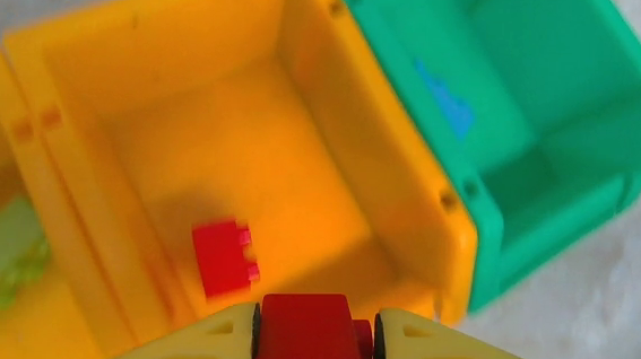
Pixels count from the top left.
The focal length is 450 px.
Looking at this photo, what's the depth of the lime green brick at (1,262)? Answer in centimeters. 17.4 centimeters
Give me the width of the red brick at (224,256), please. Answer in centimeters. 2.0 centimeters
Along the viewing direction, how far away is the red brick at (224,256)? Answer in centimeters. 19.1 centimeters
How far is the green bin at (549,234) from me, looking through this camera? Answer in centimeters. 21.3 centimeters
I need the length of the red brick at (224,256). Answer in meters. 0.030 meters
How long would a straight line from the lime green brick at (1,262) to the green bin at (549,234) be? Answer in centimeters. 24.0 centimeters
